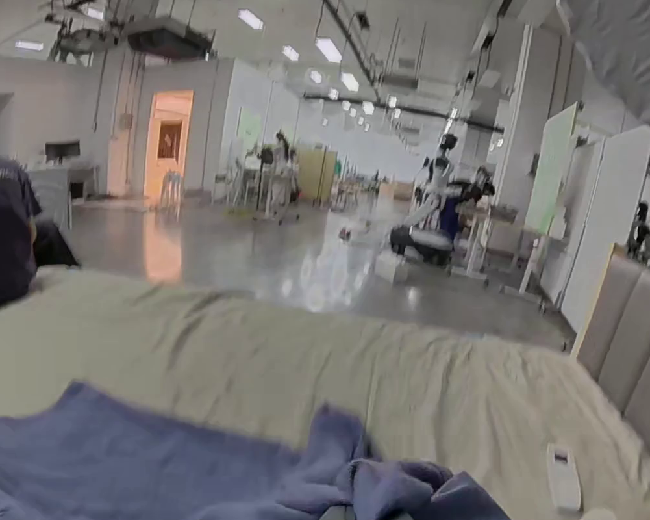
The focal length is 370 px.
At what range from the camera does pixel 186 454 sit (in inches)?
17.31

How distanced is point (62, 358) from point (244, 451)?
0.478 metres

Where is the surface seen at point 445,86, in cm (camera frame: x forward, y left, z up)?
(660.0, -219.6, 350.7)

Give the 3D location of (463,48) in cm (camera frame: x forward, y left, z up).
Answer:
(617.9, -244.4, 422.0)

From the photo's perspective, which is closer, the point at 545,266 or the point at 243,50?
the point at 545,266

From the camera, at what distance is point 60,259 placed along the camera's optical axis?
1.545 metres

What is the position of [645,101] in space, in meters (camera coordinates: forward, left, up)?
(0.773, -0.903, 0.555)

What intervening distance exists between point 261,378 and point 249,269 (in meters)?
2.586

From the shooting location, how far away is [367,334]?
90.3 cm

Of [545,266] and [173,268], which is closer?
[173,268]

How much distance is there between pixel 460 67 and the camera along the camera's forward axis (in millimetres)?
6377

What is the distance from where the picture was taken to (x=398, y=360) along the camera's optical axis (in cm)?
79.0

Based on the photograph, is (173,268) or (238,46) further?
(238,46)

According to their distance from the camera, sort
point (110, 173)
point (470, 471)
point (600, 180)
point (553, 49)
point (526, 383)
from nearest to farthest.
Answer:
point (470, 471), point (526, 383), point (600, 180), point (553, 49), point (110, 173)

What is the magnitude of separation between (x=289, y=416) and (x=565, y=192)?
400.9 cm

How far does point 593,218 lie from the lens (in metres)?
2.617

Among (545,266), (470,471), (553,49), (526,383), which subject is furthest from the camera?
(553,49)

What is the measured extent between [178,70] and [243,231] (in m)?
4.363

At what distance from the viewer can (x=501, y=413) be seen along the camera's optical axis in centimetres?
61.3

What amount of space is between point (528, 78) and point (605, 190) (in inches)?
131.57

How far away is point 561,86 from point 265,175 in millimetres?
4954

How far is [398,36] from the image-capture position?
6.497 metres

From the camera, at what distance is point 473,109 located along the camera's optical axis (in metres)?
6.317
